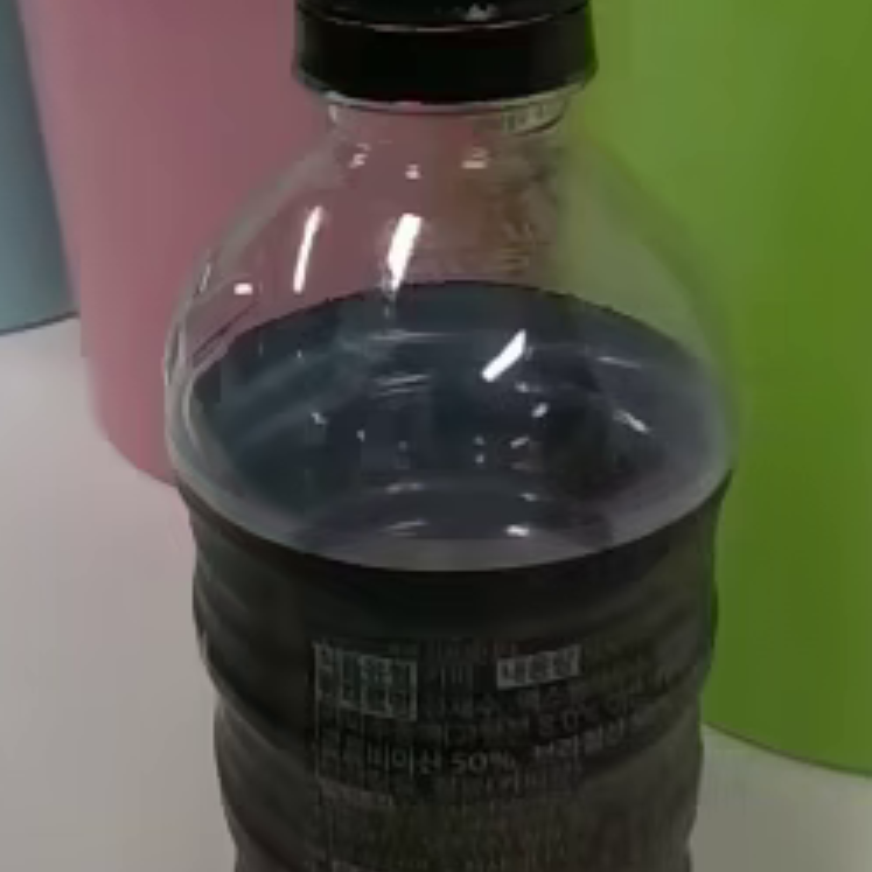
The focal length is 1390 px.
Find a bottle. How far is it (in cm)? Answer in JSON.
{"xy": [453, 481], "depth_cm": 14.1}
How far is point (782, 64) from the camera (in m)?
0.218
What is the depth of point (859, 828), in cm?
27.0
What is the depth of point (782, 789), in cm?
27.9
